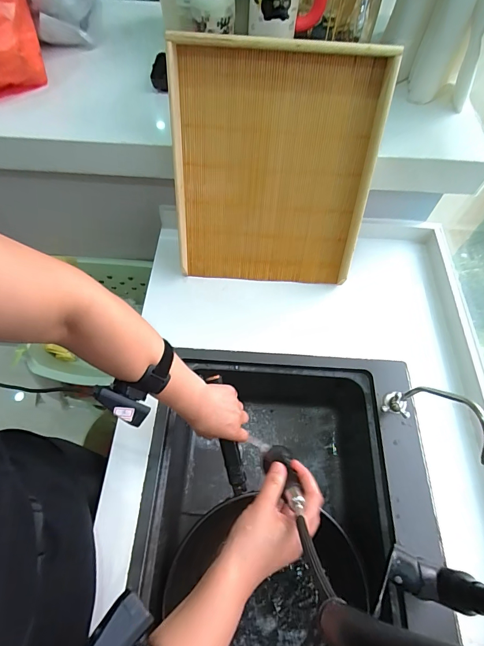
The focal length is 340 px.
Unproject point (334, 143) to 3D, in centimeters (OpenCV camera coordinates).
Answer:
(15.8, -30.6, 58.5)

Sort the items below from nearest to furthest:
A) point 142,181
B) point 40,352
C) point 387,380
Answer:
point 387,380
point 142,181
point 40,352

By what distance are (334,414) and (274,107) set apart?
0.62 metres

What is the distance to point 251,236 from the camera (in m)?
0.69

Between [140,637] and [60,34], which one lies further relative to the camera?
[60,34]

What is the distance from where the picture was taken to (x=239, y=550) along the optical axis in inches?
13.30

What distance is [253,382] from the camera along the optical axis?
703 millimetres

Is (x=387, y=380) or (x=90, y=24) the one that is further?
(x=90, y=24)

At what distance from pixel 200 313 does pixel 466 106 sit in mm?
677

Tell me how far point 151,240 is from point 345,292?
0.53 meters

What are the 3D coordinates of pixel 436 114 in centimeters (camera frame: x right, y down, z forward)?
(38.9, -41.8, 68.6)

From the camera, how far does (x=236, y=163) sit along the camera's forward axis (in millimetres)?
604

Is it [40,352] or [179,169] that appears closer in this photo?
[179,169]

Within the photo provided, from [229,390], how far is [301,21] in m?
0.69

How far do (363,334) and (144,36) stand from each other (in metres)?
0.89

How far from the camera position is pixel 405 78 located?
2.375 feet

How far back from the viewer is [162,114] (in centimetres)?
71.1

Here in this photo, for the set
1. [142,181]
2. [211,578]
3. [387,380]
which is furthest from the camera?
[142,181]

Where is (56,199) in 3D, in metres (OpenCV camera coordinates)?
(-0.430, -0.288, 0.796)

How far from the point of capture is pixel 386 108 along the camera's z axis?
55.3 centimetres

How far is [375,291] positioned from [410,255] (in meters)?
0.12

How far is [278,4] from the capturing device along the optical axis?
56.7 cm

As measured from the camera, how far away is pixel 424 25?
0.66m
